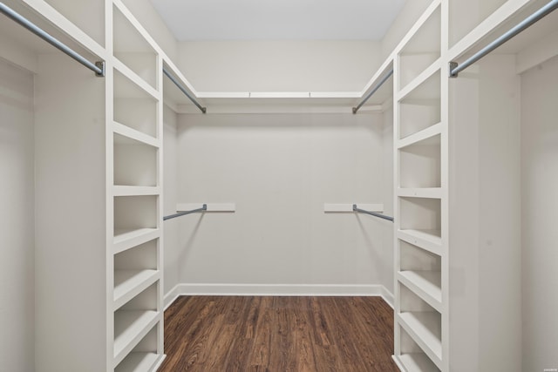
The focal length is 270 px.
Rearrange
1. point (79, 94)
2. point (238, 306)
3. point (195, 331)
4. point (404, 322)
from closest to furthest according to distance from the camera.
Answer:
point (79, 94)
point (404, 322)
point (195, 331)
point (238, 306)

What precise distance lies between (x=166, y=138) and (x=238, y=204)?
3.00 ft

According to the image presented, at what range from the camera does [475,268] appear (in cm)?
120

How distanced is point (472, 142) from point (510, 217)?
1.34ft

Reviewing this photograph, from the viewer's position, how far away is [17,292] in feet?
3.81

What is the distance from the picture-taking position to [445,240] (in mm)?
1202

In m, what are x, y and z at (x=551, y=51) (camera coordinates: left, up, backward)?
(-1.15, 0.57, -1.13)

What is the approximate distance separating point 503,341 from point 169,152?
264 cm

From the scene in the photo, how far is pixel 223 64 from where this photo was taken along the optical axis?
2680 mm

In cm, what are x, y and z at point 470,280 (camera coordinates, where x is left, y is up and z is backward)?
(-85, -42, -119)

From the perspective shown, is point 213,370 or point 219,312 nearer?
point 213,370

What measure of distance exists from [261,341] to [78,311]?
3.79 feet

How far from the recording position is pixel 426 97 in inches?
66.7

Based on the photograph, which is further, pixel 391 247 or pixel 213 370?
pixel 391 247

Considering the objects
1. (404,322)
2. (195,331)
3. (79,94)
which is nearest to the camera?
(79,94)

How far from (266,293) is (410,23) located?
2.66m

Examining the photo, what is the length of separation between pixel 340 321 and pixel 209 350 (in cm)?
103

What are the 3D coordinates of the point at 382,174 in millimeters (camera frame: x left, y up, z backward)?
(-1029, 113, -2662)

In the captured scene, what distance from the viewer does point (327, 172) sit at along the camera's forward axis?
8.82 ft

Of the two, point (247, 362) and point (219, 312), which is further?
point (219, 312)

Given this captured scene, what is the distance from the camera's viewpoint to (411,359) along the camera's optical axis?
1.61m

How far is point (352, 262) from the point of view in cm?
267

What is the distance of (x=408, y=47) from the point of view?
5.35 feet
